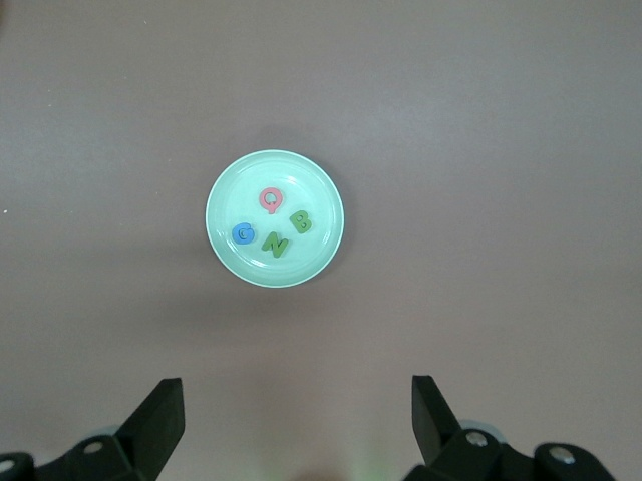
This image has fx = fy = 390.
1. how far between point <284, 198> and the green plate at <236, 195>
They're about 7.1 centimetres apart.
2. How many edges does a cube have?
12 edges
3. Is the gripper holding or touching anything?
No, its black fingers are open and nothing is between them.
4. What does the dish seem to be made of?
It seems to be made of smooth, shiny plastic.
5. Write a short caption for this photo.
Colorful letters on a round plate
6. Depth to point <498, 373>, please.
61.9 centimetres, roughly.
